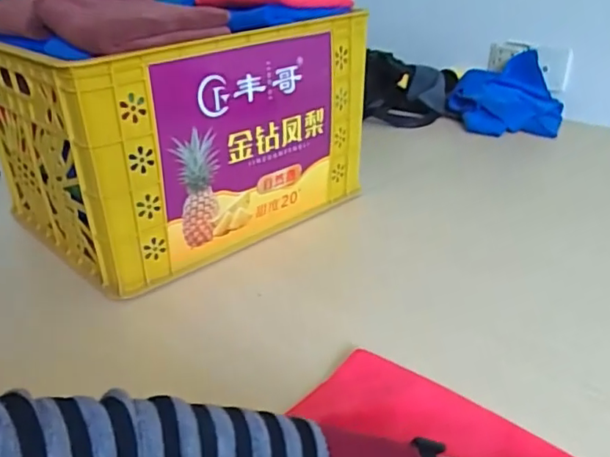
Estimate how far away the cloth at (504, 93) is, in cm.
124.9
